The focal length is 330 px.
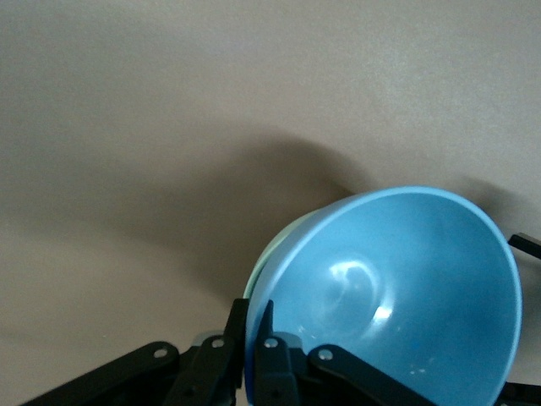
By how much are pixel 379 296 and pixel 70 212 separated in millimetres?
208

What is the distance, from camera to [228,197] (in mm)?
220

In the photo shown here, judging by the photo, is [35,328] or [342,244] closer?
[342,244]

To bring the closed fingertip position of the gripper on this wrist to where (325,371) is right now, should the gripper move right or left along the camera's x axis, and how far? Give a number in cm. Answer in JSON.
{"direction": "right", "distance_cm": 2.7}

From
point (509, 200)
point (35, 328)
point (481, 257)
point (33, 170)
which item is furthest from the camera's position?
point (35, 328)

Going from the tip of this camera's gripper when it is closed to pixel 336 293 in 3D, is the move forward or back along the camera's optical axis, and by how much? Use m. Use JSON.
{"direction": "forward", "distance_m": 0.031}

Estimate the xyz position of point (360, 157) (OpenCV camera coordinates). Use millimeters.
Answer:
(57, -32, 213)

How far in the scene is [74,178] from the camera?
21.0cm

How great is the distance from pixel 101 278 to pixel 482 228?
0.800ft

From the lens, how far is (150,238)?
229mm

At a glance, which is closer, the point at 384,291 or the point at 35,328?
the point at 384,291

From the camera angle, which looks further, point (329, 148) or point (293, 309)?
point (329, 148)

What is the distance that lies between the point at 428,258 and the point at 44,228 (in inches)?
9.69

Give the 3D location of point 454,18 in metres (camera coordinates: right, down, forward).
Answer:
(0.103, -0.107, 0.184)

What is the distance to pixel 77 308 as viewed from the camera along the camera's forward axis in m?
0.249

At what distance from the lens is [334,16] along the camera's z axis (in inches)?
7.14

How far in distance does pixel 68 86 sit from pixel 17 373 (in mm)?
243

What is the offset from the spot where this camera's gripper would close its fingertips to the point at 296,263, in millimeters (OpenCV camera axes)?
(23, -30, 19)

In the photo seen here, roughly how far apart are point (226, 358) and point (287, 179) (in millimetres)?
129

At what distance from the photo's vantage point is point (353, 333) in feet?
0.651

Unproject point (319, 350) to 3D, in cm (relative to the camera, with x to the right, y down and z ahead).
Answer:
(1.6, 4.9, 11.2)

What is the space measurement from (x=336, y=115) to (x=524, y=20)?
0.116m

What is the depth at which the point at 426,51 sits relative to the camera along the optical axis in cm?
19.0

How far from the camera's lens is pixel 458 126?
208mm

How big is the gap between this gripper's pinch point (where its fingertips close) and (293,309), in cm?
3.3

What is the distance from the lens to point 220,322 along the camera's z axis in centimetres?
26.0

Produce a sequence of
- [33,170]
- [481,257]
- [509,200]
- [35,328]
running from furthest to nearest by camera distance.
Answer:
[35,328]
[509,200]
[33,170]
[481,257]
